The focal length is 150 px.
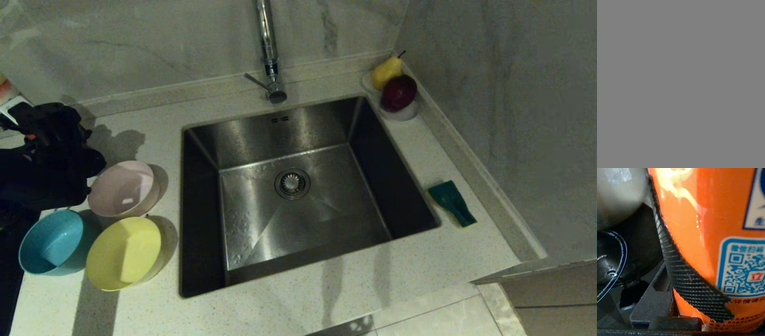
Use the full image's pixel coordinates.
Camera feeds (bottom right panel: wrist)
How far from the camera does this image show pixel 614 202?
259mm

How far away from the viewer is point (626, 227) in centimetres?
27.9

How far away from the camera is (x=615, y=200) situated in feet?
0.846

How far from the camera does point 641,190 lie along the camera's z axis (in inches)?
11.22

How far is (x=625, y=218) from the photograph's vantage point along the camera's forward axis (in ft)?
0.946

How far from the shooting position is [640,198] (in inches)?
11.53

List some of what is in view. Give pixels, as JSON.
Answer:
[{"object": "orange bottle", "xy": [729, 238]}]

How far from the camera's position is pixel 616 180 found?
242 millimetres

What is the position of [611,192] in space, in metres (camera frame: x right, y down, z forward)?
(-0.103, -0.089, 0.245)

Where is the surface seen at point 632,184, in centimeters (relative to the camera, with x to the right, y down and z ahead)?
(-7.9, -11.0, 26.4)

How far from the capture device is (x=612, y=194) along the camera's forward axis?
24.8cm
